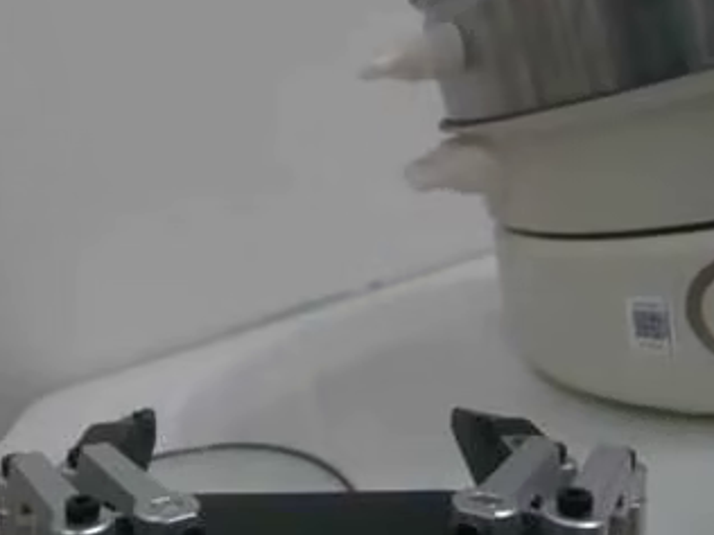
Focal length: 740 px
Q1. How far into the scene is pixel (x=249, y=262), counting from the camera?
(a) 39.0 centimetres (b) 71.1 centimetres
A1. b

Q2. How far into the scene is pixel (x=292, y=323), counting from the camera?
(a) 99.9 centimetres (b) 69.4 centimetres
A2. b

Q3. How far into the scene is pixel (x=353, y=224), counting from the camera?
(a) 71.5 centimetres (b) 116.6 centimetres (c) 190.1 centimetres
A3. a

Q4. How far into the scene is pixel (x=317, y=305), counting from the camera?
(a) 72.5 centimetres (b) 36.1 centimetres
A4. a

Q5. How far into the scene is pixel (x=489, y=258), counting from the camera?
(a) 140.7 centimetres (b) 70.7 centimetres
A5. b

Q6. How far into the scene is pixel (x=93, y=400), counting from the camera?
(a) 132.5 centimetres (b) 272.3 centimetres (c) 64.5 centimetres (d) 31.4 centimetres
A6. c

